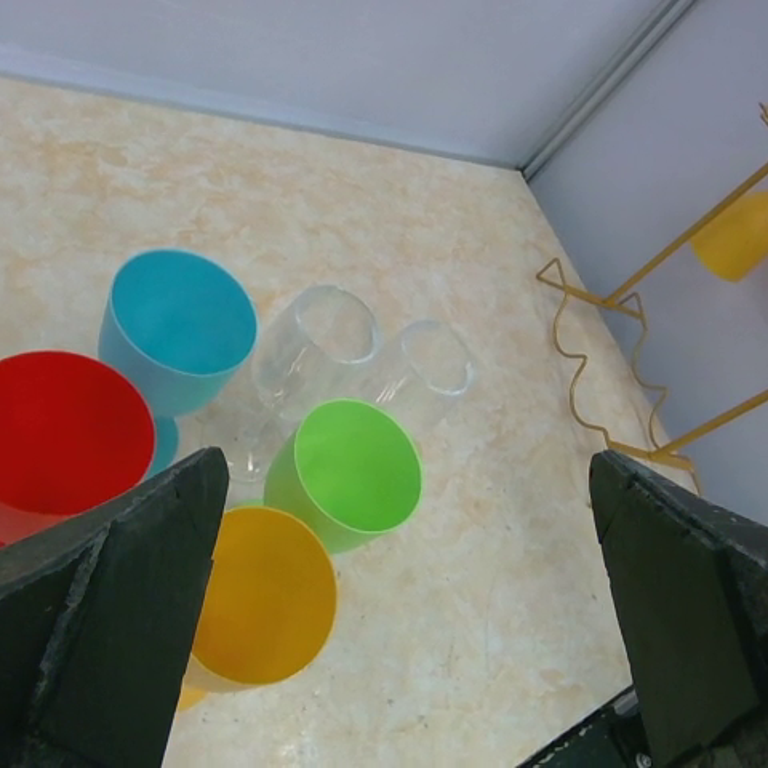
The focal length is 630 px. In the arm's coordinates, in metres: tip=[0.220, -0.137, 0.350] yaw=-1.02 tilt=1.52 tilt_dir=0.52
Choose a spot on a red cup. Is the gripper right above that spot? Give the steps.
Red cup: at (50, 431)
Where the gripper would land: (142, 698)
Gap right in the picture ≈ -0.094 m
Gap up in the picture ≈ 0.100 m
Picture right, in the arm's axes = (cos(yaw), sin(yaw)) = (cos(-1.02), sin(-1.02)) = (0.523, -0.852)
Picture up, in the arm's axes = (-sin(yaw), cos(yaw)) = (0.852, 0.523)
Move = gap right · picture right + gap up · picture up = -0.094 · (0.523, -0.852) + 0.100 · (0.852, 0.523) = (0.036, 0.132) m
New position = tip + move = (0.220, -0.137) + (0.036, 0.132) = (0.256, -0.005) m
Distance to move = √(0.036² + 0.132²) = 0.137 m
Lined up (within 0.02 m)? 0.137 ≥ 0.02, so no
